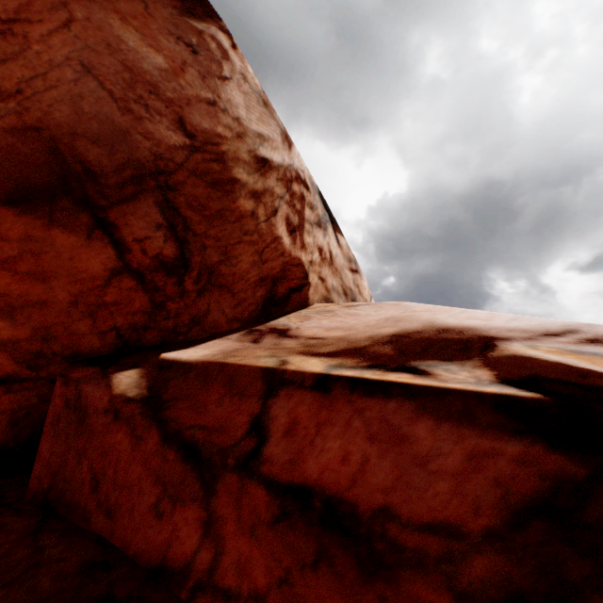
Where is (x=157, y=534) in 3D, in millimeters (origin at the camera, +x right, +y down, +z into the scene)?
(-1487, 2414, 3121)

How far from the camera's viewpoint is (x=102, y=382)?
4.56 metres

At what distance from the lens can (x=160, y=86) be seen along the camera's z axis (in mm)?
5547

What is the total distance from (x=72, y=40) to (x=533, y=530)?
8.63 meters

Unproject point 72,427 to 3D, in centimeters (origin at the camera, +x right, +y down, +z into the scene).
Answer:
(-320, 175, 420)

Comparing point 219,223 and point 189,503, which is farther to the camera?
point 219,223

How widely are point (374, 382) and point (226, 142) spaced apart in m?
5.50

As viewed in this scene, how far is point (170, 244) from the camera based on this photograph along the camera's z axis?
555cm

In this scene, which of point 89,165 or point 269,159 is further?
point 269,159

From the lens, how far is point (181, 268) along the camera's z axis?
5801 millimetres

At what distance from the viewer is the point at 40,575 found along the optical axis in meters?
2.90

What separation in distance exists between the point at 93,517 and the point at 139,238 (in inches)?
159

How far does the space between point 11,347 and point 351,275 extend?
26.0 ft

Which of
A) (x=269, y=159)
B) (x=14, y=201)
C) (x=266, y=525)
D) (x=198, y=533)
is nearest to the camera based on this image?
(x=266, y=525)

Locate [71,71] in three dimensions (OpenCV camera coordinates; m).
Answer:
(-3.79, -3.79, 4.96)

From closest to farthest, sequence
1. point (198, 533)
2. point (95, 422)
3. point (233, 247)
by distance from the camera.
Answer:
point (198, 533), point (95, 422), point (233, 247)

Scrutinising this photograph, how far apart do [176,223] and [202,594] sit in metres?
5.12

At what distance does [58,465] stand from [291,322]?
4.19m

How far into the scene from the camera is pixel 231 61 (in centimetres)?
675

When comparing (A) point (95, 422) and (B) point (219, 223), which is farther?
(B) point (219, 223)

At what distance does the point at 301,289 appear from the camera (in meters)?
7.24

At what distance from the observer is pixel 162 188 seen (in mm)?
5203

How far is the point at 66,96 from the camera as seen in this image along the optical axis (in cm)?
486
